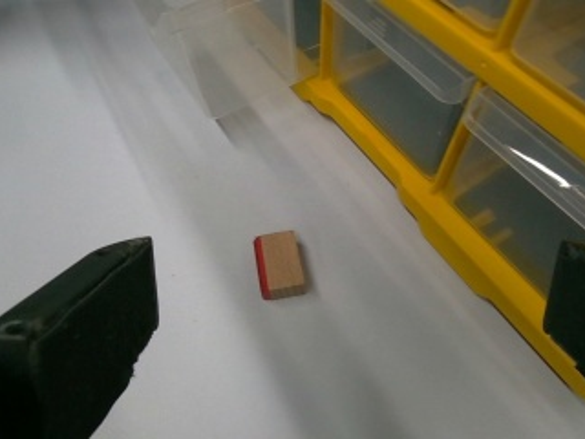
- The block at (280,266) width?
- roughly 2.6 centimetres
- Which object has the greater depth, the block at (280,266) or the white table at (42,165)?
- the white table
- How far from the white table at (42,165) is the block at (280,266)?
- roughly 19.3 centimetres
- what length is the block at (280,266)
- roughly 3.8 centimetres
